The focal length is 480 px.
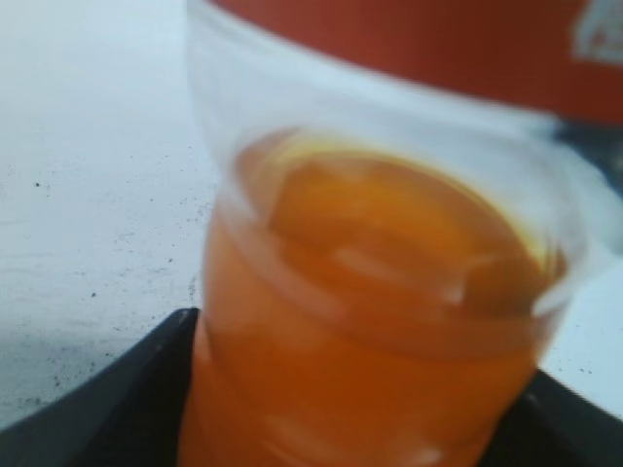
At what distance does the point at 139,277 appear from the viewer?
0.18 m

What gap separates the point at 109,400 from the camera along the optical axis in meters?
0.07

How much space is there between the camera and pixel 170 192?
8.65 inches

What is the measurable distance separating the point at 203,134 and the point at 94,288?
121 mm

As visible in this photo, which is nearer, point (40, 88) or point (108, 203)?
point (108, 203)

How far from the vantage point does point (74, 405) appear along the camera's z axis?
0.07 meters

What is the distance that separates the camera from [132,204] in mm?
208

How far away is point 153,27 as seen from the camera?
1.237 feet

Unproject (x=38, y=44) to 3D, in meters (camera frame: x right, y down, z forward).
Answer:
(-0.178, -0.113, 0.315)

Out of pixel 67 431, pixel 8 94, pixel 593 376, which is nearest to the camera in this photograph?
pixel 67 431

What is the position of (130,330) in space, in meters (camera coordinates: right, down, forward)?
(-0.059, 0.037, 0.158)

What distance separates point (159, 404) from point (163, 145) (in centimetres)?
18.1

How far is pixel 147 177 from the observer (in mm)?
225

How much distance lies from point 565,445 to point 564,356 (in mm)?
127

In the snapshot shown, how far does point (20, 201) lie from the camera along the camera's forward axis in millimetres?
196

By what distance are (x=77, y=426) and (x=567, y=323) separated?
0.617 feet

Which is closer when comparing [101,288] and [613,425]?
[613,425]
